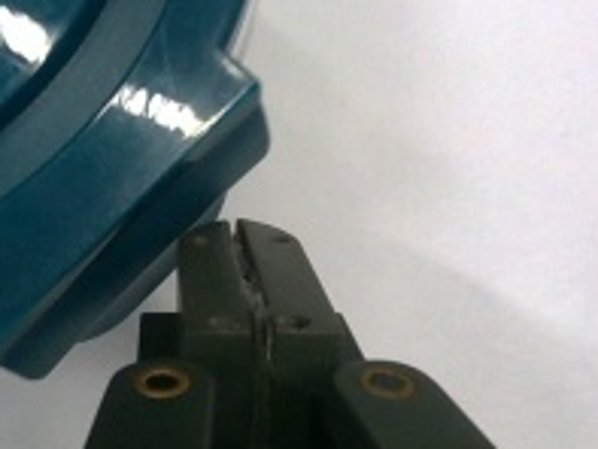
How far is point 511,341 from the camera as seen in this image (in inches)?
6.03

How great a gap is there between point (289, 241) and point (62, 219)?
4.0 cm

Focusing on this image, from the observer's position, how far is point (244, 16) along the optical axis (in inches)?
3.63

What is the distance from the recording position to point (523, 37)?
178mm

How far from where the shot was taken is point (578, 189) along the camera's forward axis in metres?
0.17

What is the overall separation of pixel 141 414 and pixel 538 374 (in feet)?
0.36

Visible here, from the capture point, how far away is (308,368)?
78mm

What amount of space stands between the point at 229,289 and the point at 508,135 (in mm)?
105

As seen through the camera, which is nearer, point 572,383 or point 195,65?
point 195,65

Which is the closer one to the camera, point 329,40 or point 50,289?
point 50,289

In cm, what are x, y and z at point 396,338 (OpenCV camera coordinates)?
(2.0, 2.5, 15.1)

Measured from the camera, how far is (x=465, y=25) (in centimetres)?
17.8

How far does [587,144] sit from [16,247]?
13.9 centimetres

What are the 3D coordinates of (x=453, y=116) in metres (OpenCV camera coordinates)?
(0.036, -0.026, 0.170)

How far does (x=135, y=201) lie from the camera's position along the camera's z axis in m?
0.08

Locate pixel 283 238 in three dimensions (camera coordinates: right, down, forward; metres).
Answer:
(-0.003, 0.002, 0.110)

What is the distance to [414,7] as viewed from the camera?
0.588 ft

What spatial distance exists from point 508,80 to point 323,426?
4.85 inches

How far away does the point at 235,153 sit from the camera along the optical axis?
0.08 meters

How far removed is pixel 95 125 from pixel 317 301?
0.121 ft

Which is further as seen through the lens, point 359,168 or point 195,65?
point 359,168
